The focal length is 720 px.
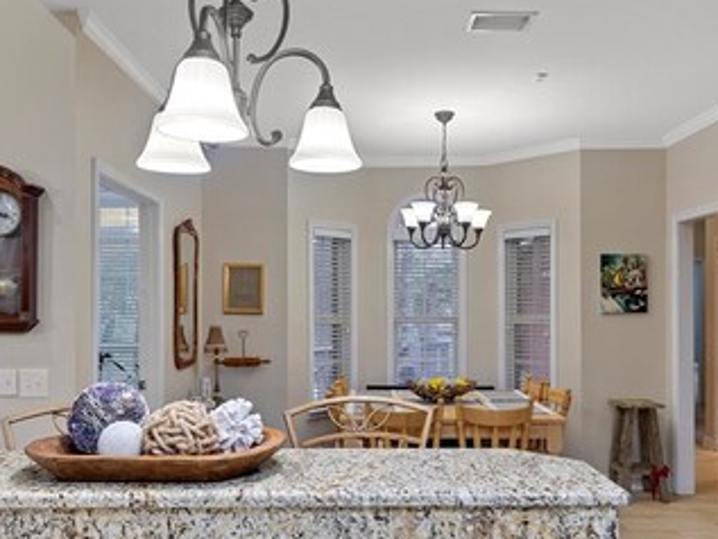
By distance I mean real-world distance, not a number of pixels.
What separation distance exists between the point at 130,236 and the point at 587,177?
3.30 m

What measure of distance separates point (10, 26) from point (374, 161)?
3485 mm

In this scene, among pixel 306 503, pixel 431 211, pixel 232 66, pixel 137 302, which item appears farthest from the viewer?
pixel 431 211

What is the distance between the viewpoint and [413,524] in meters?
1.25

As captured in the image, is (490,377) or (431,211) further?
(490,377)

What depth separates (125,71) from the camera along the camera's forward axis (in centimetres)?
364

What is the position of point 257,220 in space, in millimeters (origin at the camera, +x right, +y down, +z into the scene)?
(-785, -369, 5600)

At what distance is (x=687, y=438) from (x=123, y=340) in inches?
157

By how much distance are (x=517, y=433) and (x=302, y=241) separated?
7.93 feet

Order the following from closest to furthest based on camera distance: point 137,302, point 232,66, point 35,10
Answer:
point 232,66 < point 35,10 < point 137,302

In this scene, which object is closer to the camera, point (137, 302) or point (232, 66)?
point (232, 66)

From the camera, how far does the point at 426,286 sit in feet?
20.3

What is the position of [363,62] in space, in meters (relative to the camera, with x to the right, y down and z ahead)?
(0.02, -1.05, 3.71)

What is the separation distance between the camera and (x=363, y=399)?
2.19m

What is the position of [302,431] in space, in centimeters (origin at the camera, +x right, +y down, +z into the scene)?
(-44, 128, 564)

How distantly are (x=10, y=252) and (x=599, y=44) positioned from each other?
2.78 metres

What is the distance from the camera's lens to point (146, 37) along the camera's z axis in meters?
3.35

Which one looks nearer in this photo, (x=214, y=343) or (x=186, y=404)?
(x=186, y=404)

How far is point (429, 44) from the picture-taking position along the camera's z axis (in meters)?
3.42

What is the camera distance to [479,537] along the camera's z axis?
125 centimetres

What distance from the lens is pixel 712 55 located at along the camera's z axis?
359cm

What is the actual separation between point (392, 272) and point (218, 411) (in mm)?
4778

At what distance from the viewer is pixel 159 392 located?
418 centimetres
